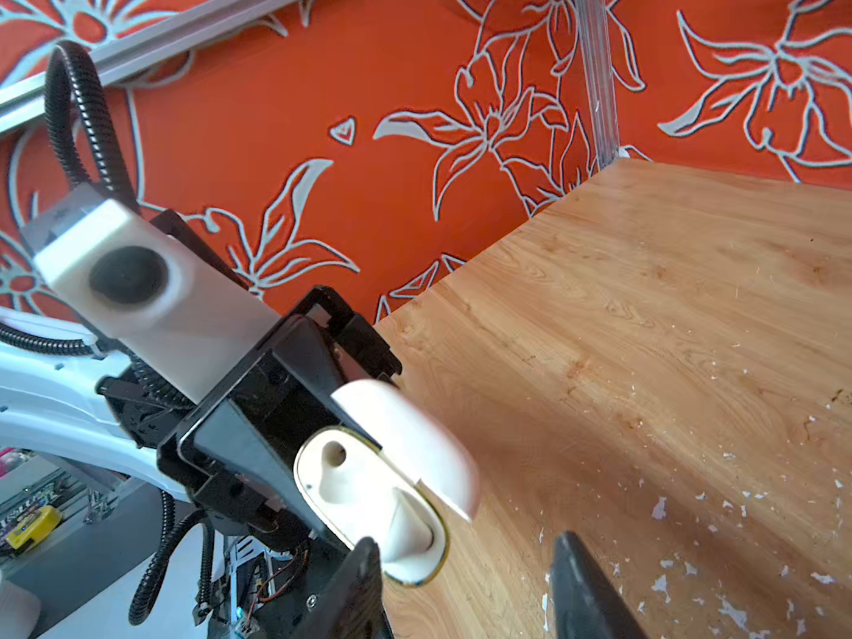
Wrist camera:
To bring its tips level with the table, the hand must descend 261 millimetres.
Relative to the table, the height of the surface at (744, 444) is 0 millimetres.
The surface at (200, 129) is 330 millimetres above the table.
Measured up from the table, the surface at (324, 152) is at 243 millimetres.
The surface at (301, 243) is 150 millimetres above the table.
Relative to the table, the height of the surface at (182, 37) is 414 millimetres.
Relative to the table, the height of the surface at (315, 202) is 191 millimetres.
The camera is 353 millimetres above the table.
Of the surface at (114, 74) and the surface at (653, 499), the surface at (653, 499) is lower.
